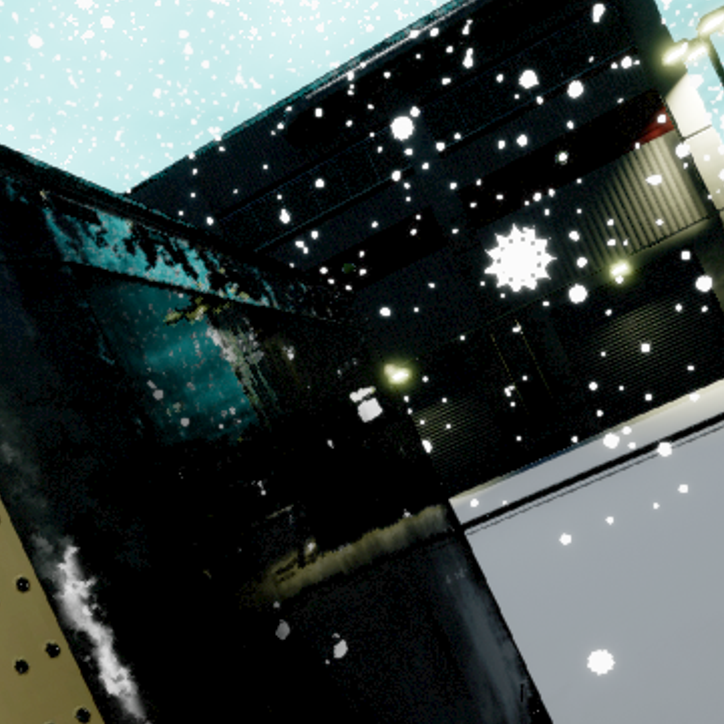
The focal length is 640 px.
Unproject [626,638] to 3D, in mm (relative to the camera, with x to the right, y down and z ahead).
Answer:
(3014, 3139, 6819)

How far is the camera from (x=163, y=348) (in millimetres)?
1464

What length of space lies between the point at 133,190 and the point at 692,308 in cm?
2005

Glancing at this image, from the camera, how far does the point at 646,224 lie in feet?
67.0

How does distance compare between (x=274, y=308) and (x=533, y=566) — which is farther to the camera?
(x=533, y=566)

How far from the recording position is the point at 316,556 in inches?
65.3

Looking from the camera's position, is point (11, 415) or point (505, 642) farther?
point (505, 642)

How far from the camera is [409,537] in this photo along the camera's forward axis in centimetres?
247

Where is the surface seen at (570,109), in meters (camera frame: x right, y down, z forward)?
(6.89, -8.16, 21.09)

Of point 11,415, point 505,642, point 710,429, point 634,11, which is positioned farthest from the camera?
point 634,11

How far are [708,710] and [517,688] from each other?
3.23m

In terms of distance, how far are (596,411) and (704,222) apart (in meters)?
6.92

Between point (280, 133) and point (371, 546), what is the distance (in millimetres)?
23368

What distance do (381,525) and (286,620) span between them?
2.90 ft

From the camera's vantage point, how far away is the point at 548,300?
21201 mm

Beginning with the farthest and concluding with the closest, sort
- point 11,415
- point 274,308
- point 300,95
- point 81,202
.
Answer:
point 300,95 → point 274,308 → point 81,202 → point 11,415

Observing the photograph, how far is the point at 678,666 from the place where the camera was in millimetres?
5781

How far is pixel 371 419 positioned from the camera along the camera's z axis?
2.75 m

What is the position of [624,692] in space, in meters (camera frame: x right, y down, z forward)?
(2.57, 3.23, 5.82)

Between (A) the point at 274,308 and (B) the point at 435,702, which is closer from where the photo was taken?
(B) the point at 435,702

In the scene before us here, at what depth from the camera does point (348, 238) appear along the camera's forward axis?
23.0 metres

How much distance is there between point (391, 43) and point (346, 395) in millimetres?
22816

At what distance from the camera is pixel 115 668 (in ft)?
3.50
